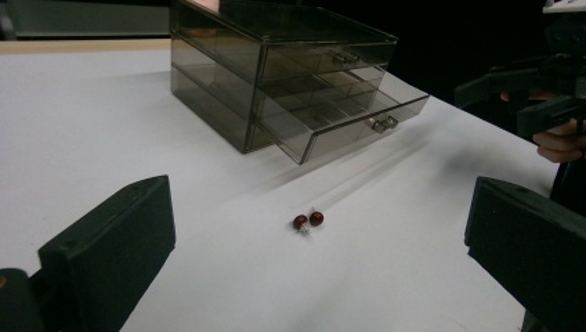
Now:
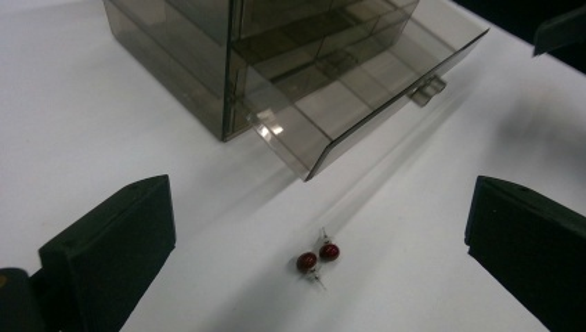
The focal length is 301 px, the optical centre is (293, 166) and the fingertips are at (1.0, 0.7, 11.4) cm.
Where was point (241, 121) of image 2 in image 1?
[259, 140]
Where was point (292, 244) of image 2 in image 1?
[289, 214]
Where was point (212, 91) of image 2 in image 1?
[240, 115]
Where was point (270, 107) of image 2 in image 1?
[278, 121]
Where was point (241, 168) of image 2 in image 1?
[255, 169]
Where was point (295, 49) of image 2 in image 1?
[295, 94]
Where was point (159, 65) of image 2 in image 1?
[203, 108]
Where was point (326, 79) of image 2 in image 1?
[319, 124]
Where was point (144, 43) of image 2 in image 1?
[195, 94]
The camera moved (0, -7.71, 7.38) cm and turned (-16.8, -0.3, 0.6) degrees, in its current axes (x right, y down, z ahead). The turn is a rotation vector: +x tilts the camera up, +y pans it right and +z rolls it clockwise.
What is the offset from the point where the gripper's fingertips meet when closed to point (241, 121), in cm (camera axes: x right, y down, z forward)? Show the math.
Same point in image 1: (259, 140)
Lens distortion: small
Corrected for the turn = (259, 140) rotated by (16.8, 0.3, -0.6) degrees = (257, 46)
Shift in y = 46 - 121 = -75 px
Pixels from centre = 46 - 166 = -120 px
Depth = (focal length * move down - pixels from centre * move ahead) / shift = (301 * (-7.71) - (-120) * 7.38) / (-75) = (-2320.71 - (-885.6)) / (-75) = -1435.11 / (-75) = 19.1 cm
Right of the camera = (x - centre x) * depth / focal length = (241 - 293) * 19.1 / 301 = -3.3 cm
Down from the camera = (y - centre y) * depth / focal length = (121 - 166) * 19.1 / 301 = -2.9 cm
From the fingertips = (right, down, depth) - fingertips = (-3.3, -2.9, 19.1) - (1.0, 0.7, 11.4) = (-4.3, -3.6, 7.7) cm
Between the fingers? no
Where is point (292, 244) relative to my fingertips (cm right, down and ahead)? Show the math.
Same point in image 1: (289, 214)
Lens distortion: small
Corrected for the turn = (289, 214) rotated by (16.8, 0.3, -0.6) degrees = (291, 125)
Shift in y = 125 - 244 = -119 px
Pixels from centre = 125 - 166 = -41 px
Depth = (focal length * move down - pixels from centre * move ahead) / shift = (301 * (-7.71) - (-41) * 7.38) / (-119) = (-2320.71 - (-302.58)) / (-119) = -2018.13 / (-119) = 17.0 cm
Right of the camera = (x - centre x) * depth / focal length = (292 - 293) * 17.0 / 301 = -0.1 cm
Down from the camera = (y - centre y) * depth / focal length = (244 - 166) * 17.0 / 301 = 4.4 cm
From the fingertips = (right, down, depth) - fingertips = (-0.1, 4.4, 17.0) - (1.0, 0.7, 11.4) = (-1.1, 3.7, 5.6) cm
Between the fingers? no
